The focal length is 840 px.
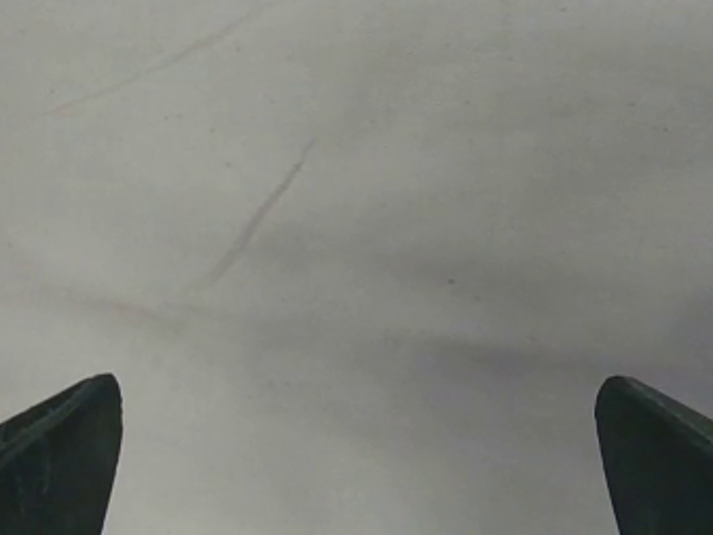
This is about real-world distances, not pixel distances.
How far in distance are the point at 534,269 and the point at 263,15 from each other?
8.0 centimetres

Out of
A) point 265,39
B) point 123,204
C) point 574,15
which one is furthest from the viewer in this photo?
point 123,204

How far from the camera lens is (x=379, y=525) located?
206 millimetres

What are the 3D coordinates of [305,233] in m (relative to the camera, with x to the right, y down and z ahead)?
(-0.012, -0.008, 0.193)

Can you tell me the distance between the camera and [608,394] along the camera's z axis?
0.146 m

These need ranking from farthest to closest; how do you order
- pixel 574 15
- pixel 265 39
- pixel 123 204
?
pixel 123 204, pixel 265 39, pixel 574 15

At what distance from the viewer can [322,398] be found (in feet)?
0.666

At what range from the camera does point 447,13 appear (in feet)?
0.549

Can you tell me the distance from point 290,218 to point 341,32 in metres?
0.043

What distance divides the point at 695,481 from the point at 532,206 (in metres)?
0.077

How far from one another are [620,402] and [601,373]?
0.038 m

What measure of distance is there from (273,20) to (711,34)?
0.089 meters

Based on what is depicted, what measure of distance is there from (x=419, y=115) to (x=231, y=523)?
12.3cm

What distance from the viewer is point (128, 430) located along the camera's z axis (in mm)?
231

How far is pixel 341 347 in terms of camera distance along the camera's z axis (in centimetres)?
19.7

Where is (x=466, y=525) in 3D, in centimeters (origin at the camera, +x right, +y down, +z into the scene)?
(2.6, 6.2, 19.6)

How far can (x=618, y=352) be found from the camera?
0.563 ft

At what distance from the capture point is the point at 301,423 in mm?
207

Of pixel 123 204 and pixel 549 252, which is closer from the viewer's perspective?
pixel 549 252

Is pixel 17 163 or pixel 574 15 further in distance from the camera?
pixel 17 163

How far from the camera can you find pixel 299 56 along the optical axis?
182 millimetres

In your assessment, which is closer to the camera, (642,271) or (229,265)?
(642,271)

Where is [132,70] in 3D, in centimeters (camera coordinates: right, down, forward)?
(-5.3, -4.7, 19.9)
